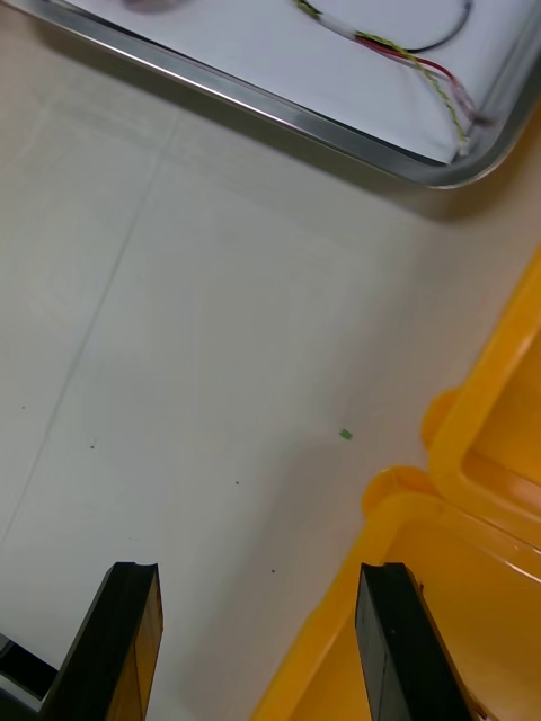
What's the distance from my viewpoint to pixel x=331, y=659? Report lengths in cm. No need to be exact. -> 30 cm
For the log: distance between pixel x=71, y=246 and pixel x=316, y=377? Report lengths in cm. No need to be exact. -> 19 cm
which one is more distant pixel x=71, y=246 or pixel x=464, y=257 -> pixel x=71, y=246
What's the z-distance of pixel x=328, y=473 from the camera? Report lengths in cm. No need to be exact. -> 29 cm
